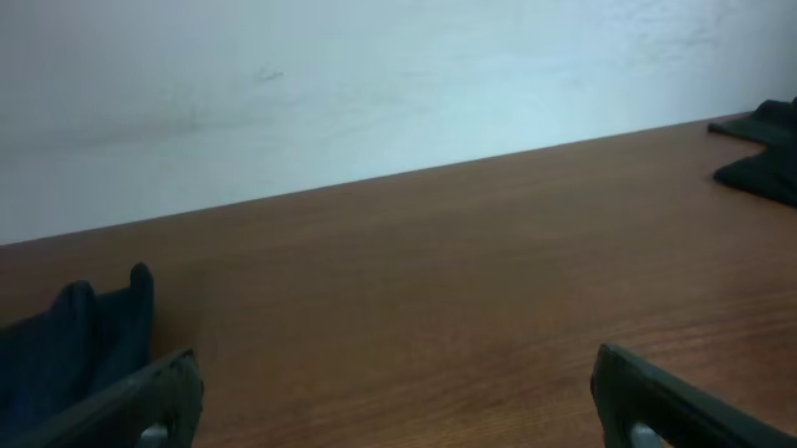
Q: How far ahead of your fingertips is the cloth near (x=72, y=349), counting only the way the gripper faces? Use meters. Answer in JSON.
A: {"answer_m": 0.170}
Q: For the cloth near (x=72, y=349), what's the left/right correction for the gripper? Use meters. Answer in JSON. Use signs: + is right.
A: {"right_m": -0.259}
